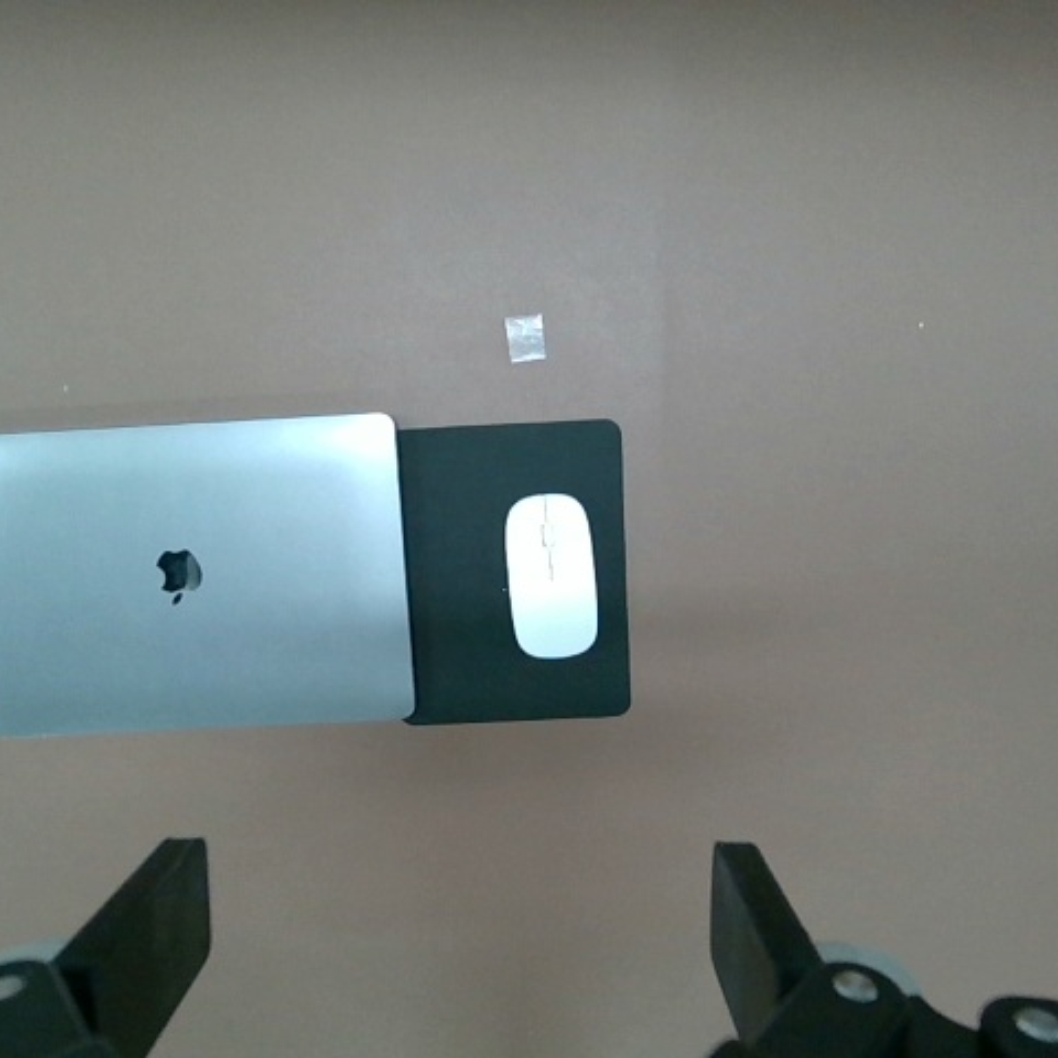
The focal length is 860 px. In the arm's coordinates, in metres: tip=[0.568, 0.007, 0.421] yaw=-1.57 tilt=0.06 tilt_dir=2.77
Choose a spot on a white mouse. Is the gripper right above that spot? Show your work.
White mouse: at (545, 527)
Going straight down, the gripper lands at: (514, 541)
Error right in the picture: about 0.021 m
Error up in the picture: about 0.009 m
Picture right, in the arm's axes = (cos(yaw), sin(yaw)) = (cos(-1.57), sin(-1.57)) = (0.001, -1.000)
Picture up, in the arm's axes = (-sin(yaw), cos(yaw)) = (1.000, 0.001)
Move = error right * picture right + error up * picture up = 0.021 * (0.001, -1.000) + 0.009 * (1.000, 0.001) = (0.009, -0.021) m
New position = tip + move = (0.568, 0.007) + (0.009, -0.021) = (0.577, -0.014) m
Distance to move = sqrt(0.009^2 + (-0.021)^2) = 0.023 m
Lined up (within 0.02 m)? 0.023 >= 0.02, so no
